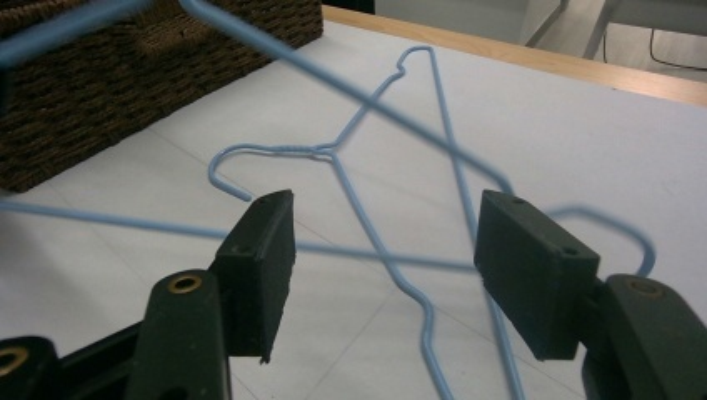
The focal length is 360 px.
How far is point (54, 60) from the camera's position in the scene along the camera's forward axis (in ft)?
0.882

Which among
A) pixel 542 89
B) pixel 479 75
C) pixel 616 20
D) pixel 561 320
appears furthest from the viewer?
pixel 616 20

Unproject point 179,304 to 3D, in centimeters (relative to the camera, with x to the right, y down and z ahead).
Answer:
(-2.9, 1.8, 6.1)

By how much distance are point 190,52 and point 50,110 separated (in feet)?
0.419

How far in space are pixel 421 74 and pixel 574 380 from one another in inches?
12.17

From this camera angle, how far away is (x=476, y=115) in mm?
326

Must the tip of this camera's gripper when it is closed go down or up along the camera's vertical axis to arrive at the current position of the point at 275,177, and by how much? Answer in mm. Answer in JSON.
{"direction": "up", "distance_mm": 24}

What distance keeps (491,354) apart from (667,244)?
0.138 metres

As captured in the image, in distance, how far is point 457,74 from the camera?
382mm

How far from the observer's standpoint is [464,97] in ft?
1.142

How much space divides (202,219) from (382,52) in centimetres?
29.1

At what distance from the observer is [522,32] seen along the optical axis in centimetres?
158.1

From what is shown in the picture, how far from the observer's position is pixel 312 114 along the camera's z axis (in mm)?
344

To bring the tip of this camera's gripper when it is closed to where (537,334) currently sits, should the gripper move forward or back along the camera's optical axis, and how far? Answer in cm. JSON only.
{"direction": "back", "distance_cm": 3.6}

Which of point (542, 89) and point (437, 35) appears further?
point (437, 35)

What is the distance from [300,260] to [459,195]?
120 mm

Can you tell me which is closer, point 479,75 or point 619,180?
point 619,180

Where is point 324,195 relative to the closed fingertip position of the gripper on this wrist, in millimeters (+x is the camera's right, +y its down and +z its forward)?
(-30, -9, 153)

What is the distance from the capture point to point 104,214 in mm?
266

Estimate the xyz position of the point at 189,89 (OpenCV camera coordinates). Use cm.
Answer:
(-16.4, -11.1, 36.2)

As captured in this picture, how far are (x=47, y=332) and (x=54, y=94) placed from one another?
0.184 metres

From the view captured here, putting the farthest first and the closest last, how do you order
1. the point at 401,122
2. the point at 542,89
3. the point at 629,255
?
the point at 542,89 > the point at 401,122 > the point at 629,255

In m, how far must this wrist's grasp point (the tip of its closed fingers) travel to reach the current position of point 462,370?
0.109

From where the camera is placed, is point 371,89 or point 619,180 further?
point 371,89

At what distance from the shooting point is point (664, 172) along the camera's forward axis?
10.30 inches

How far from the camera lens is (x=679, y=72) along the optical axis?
1617 mm

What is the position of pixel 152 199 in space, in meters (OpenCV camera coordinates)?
(-0.152, 0.000, 0.275)
